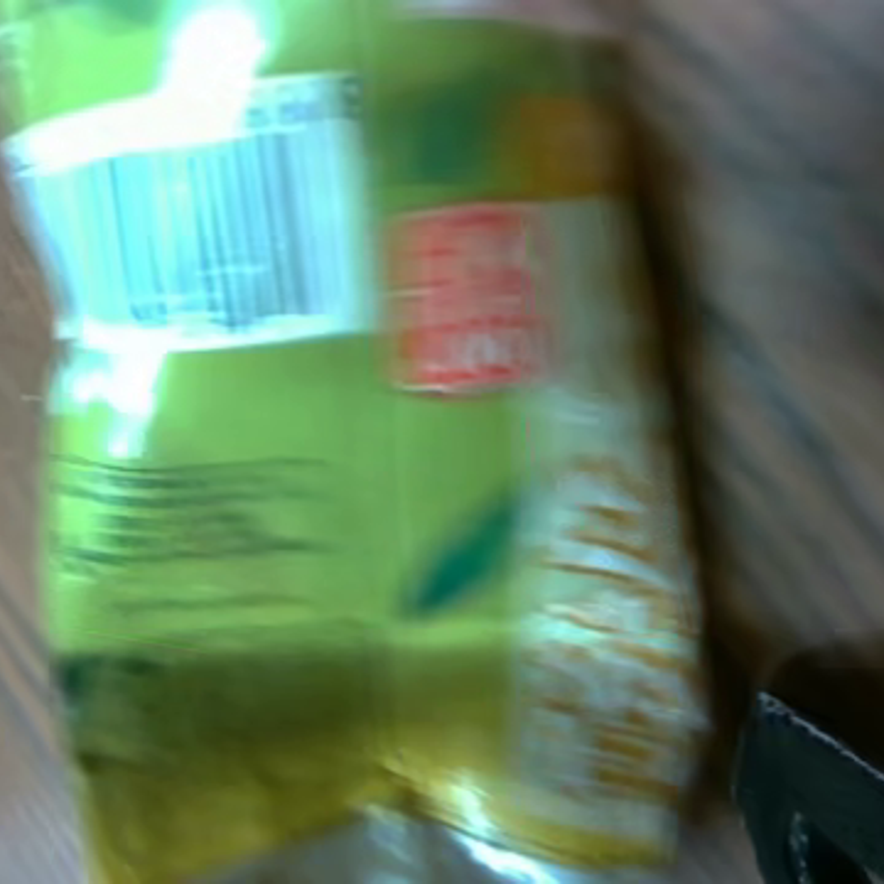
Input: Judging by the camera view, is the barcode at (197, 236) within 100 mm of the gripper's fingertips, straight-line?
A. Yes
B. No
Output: A.
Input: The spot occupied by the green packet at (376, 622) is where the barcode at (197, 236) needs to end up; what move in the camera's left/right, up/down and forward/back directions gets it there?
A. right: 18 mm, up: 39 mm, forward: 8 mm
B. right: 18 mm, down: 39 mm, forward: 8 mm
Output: B.
